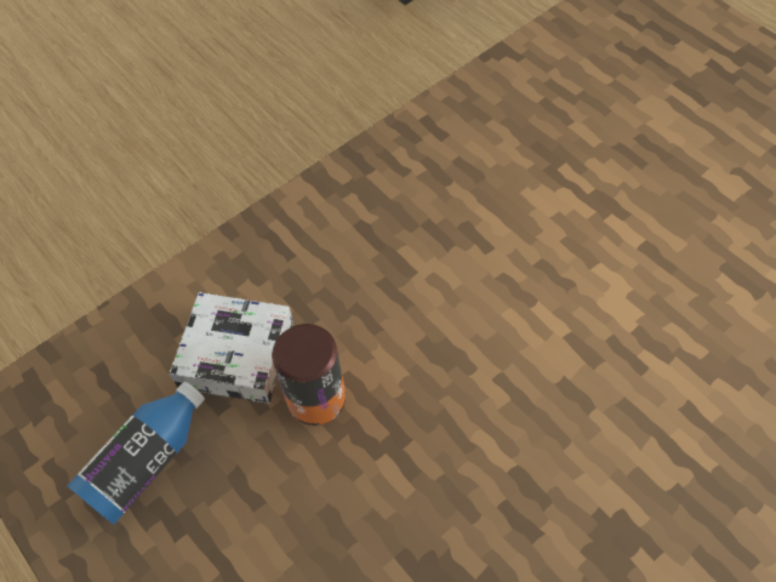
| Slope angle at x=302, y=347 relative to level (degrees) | 0 |
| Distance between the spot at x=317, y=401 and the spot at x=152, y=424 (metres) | 0.17 |
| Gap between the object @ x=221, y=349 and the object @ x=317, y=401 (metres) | 0.02 |
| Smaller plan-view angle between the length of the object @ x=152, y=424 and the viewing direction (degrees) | 39 |
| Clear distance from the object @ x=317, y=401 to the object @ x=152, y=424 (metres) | 0.09 |
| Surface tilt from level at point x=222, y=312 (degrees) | 0 |
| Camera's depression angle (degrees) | 59 |
